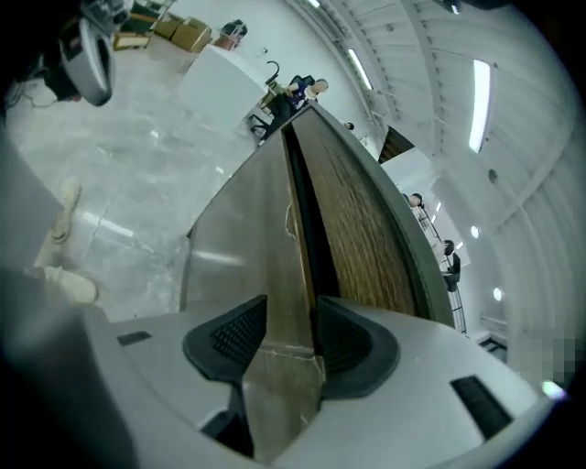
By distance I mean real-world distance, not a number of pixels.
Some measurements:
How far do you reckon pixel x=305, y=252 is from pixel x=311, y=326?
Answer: Around 7 cm.
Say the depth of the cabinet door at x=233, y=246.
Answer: It's about 23 cm away.
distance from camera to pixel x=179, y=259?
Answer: The depth is 56 cm.
